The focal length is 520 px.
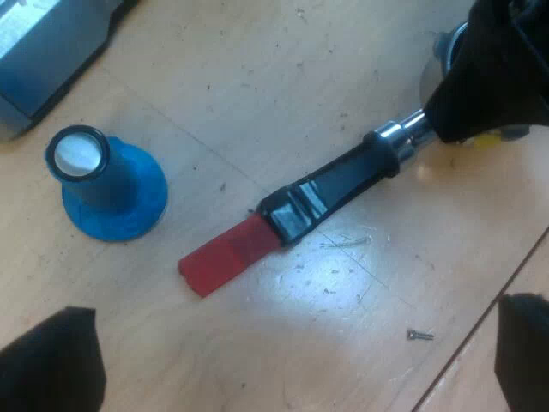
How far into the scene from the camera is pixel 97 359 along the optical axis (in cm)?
11.8

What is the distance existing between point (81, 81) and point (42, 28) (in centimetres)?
4.7

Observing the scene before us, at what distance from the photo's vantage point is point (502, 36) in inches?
6.42

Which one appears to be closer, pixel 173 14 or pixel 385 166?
pixel 385 166

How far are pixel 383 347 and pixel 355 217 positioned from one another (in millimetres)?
68

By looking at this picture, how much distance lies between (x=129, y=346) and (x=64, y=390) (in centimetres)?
16.1

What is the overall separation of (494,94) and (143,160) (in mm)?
163

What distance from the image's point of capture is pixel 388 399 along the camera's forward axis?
0.261m

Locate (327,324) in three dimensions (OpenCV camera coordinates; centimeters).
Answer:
(2.3, 5.4, 26.6)

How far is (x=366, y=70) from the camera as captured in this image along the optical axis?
0.957 feet

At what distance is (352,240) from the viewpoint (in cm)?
27.4

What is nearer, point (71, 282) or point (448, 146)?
point (71, 282)

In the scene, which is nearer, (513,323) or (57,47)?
(513,323)

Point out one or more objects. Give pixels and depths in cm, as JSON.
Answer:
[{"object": "blue tamper", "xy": [106, 185], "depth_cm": 21.5}, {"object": "espresso machine", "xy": [43, 51], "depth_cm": 24.2}]

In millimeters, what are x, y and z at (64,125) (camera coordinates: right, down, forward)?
(-114, -49, 275)

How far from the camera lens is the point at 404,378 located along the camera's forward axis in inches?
10.37

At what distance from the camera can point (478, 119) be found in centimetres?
20.3

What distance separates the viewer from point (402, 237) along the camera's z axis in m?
0.276
